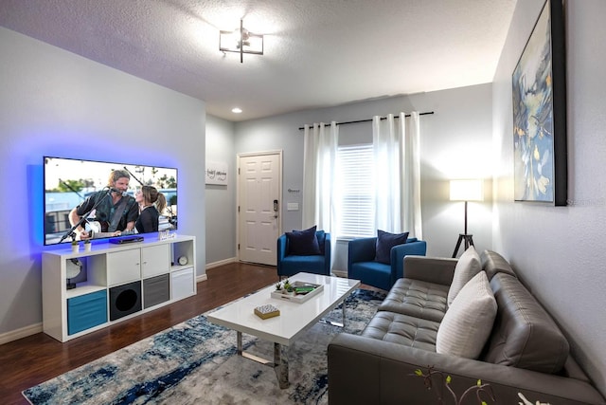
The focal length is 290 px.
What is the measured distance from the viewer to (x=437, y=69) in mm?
3346

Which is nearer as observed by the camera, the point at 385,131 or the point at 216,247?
the point at 385,131

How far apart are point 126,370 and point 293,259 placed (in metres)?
2.16

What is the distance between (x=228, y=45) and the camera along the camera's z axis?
2744 mm

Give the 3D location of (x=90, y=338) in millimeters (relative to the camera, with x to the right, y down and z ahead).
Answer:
(-1890, 1204, 2621)

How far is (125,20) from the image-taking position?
7.92 feet

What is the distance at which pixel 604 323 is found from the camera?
943mm

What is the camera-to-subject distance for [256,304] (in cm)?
232

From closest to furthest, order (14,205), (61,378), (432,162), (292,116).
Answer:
(61,378) → (14,205) → (432,162) → (292,116)

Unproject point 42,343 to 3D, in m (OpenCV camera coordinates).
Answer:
(-2.24, 1.21, 2.53)

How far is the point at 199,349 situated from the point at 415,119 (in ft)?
12.2

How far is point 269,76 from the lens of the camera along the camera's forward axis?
349 cm

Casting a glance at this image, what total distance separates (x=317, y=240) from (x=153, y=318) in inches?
86.1

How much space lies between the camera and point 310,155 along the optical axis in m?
4.81

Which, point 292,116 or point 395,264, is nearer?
point 395,264

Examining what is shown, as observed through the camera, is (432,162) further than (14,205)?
Yes

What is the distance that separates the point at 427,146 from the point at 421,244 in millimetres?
1428

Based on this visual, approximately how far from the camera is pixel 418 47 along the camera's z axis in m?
2.85

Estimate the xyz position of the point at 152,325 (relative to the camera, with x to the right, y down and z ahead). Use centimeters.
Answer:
(-146, 120, 287)

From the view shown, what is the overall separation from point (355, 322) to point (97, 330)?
7.98ft

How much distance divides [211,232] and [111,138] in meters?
2.34

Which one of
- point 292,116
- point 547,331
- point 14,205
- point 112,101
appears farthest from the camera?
point 292,116

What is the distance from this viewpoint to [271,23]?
8.08ft
